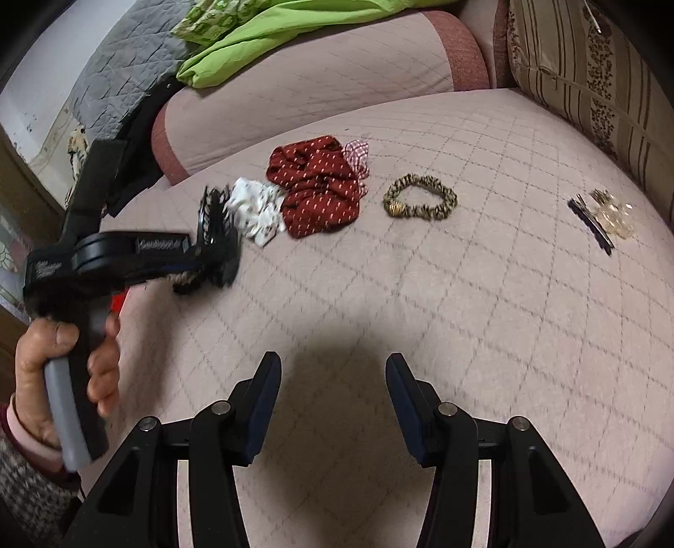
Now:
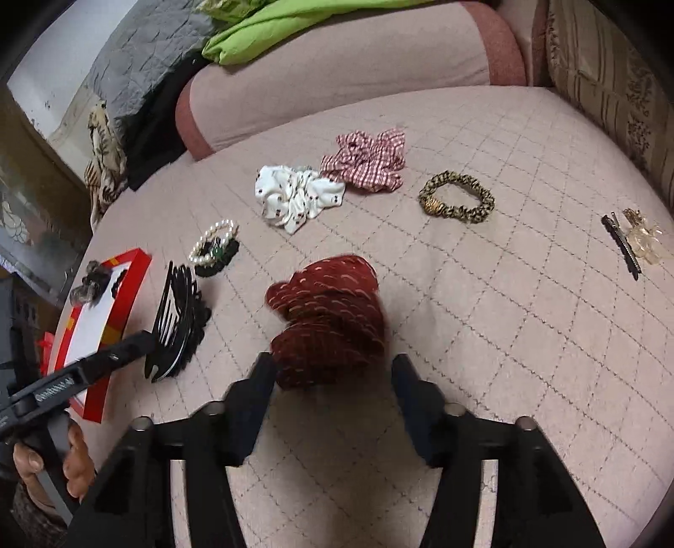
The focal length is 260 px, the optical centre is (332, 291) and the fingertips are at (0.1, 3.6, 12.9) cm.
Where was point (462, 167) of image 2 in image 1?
[425, 169]
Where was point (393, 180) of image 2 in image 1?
[359, 189]
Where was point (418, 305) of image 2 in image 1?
[386, 302]
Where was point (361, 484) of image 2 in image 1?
[346, 486]
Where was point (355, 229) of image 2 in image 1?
[323, 238]
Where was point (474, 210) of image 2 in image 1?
[436, 208]
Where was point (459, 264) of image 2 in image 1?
[425, 259]
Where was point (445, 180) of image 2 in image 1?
[407, 183]
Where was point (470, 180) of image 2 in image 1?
[432, 180]
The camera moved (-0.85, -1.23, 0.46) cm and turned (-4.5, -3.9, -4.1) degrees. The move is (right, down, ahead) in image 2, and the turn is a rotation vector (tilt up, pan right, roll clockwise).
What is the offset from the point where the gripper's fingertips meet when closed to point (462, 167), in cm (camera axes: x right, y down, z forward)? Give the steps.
Same point in image 1: (425, 169)
Lens distortion: too large to triangulate
Depth ≈ 20.7 cm
Right of the camera ≈ 12.5 cm
Down from the camera ≈ -12.0 cm
From the fingertips = (right, down, depth) - fingertips = (12.5, -12.0, 20.7) - (0.1, 3.6, 12.9) = (12.4, -15.6, 7.8) cm
If I closed now, would that point be between the fingertips? no
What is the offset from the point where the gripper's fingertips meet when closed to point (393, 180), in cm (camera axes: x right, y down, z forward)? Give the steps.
Same point in image 1: (359, 189)
Lens distortion: too large to triangulate
Depth ≈ 21.1 cm
Right of the camera ≈ 5.4 cm
Down from the camera ≈ -9.8 cm
From the fingertips = (right, down, depth) - fingertips = (5.4, -9.8, 21.1) - (0.1, 3.6, 12.9) = (5.3, -13.4, 8.2) cm
If I closed now, would that point be between the fingertips? no
